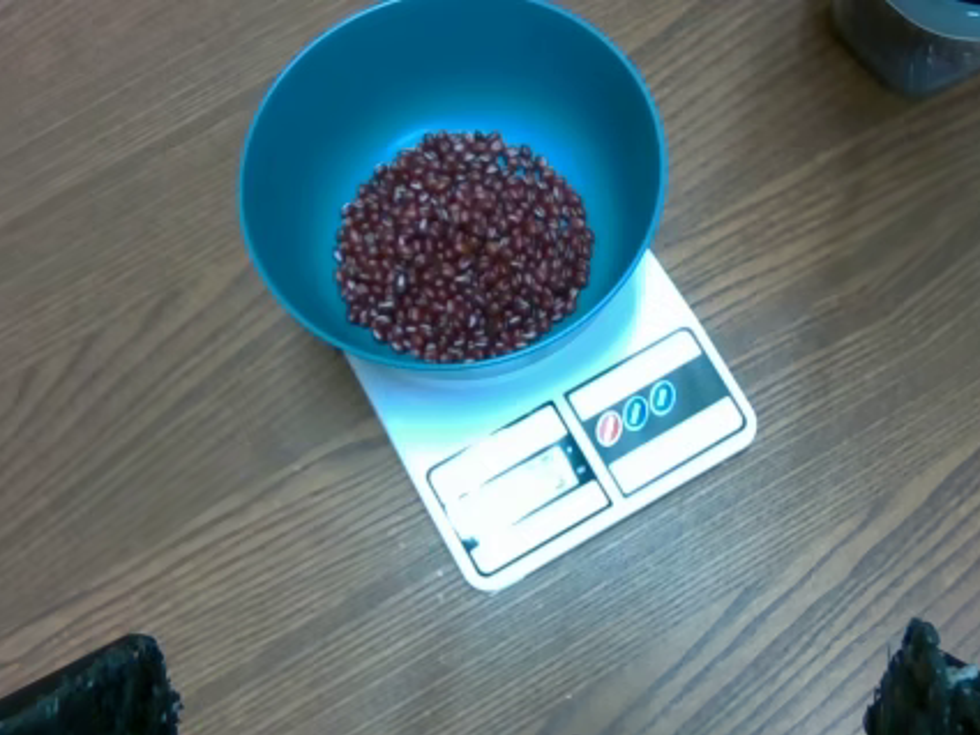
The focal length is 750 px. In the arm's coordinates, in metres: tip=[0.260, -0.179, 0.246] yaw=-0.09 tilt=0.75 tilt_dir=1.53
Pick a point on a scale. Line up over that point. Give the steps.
Scale: at (543, 448)
Going straight down, the gripper lands at: (558, 653)
Error right in the image ≈ -0.007 m
Error up in the image ≈ 0.090 m
Image right, in the arm's axes = (cos(yaw), sin(yaw)) = (cos(-0.09), sin(-0.09)) = (0.996, -0.090)
Image up, in the arm's axes = (-sin(yaw), cos(yaw)) = (0.090, 0.996)
Move = error right × image right + error up × image up = -0.007 × (0.996, -0.090) + 0.090 × (0.090, 0.996) = (0.001, 0.090) m
Target = tip + move = (0.260, -0.179) + (0.001, 0.090) = (0.261, -0.089) m
Distance to move = √(0.001² + 0.090²) = 0.090 m
Lined up before moving (within 0.02 m)? 0.090 ≥ 0.02, so no
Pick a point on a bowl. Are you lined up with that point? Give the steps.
Bowl: at (430, 65)
Going straight down, the gripper lands at: (558, 653)
Error right in the image ≈ -0.057 m
Error up in the image ≈ 0.252 m
Image right, in the arm's axes = (cos(yaw), sin(yaw)) = (cos(-0.09), sin(-0.09)) = (0.996, -0.090)
Image up, in the arm's axes = (-sin(yaw), cos(yaw)) = (0.090, 0.996)
Move = error right × image right + error up × image up = -0.057 × (0.996, -0.090) + 0.252 × (0.090, 0.996) = (-0.034, 0.256) m
Target = tip + move = (0.260, -0.179) + (-0.034, 0.256) = (0.226, 0.077) m
Distance to move = √((-0.034)² + 0.256²) = 0.258 m
Lined up (within 0.02 m)? 0.258 ≥ 0.02, so no
